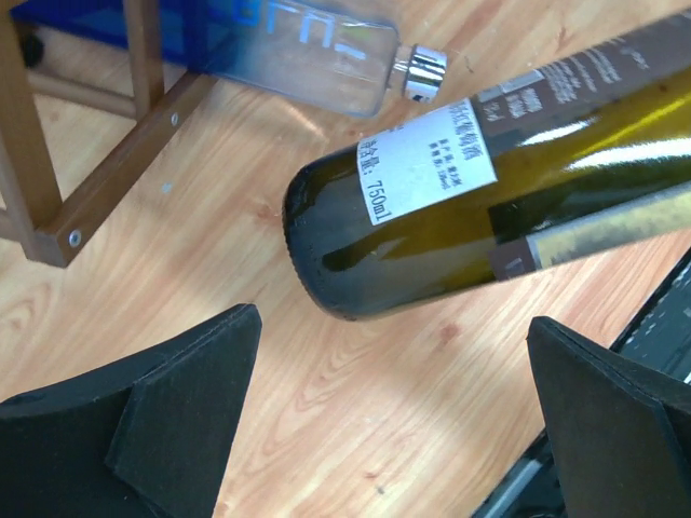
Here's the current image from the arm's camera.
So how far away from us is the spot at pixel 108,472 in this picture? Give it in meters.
Around 0.078 meters.
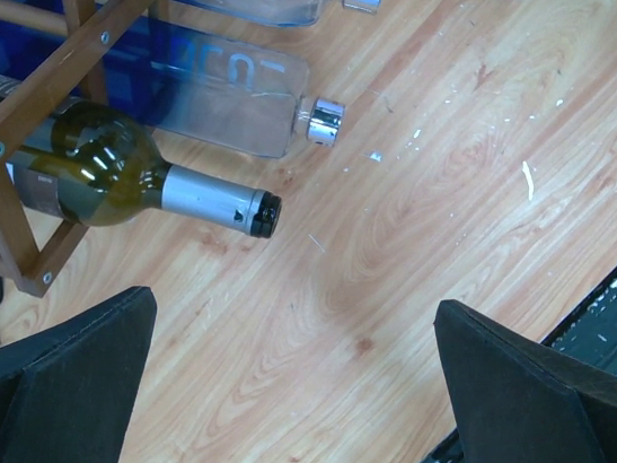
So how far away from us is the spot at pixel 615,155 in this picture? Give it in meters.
Around 0.432 meters.
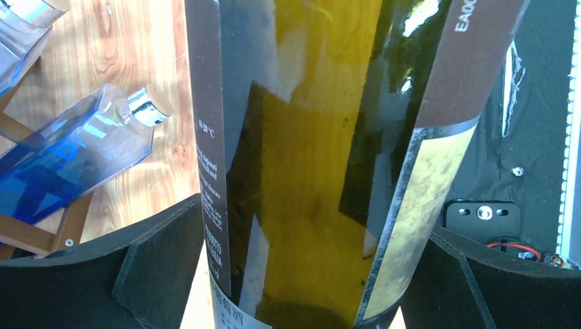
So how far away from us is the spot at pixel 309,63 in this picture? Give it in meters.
Around 0.050 meters.
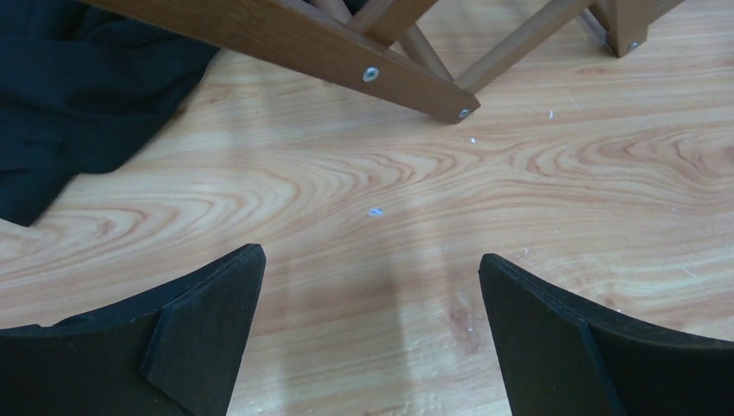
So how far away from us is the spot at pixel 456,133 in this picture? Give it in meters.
Around 0.246 meters.
